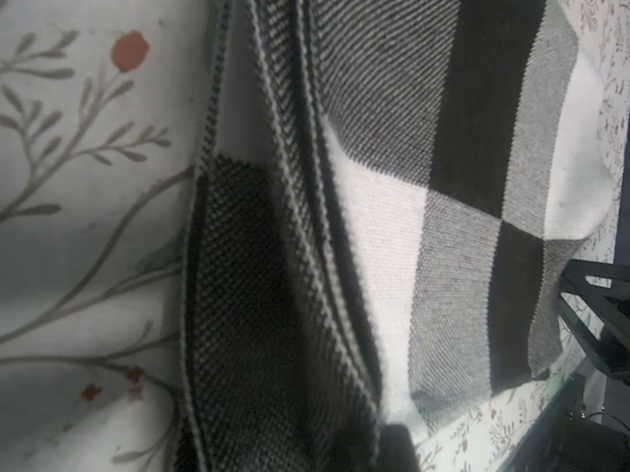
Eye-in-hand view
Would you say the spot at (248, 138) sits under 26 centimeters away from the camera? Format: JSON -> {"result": true}
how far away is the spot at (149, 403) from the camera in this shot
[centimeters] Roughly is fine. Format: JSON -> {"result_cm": 11}
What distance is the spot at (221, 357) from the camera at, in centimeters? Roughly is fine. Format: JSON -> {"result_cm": 11}
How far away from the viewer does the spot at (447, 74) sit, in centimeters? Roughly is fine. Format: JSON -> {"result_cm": 14}
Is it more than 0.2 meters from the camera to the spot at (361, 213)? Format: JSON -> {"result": false}
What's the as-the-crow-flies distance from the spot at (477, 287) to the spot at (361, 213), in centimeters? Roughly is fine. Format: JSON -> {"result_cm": 10}
